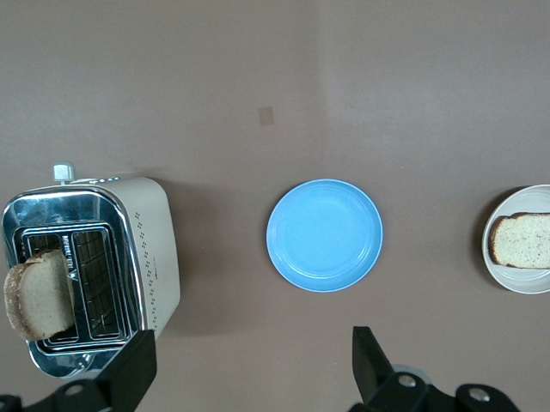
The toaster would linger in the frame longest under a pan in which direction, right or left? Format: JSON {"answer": "left"}
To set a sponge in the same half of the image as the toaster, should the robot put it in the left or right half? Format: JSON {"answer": "left"}
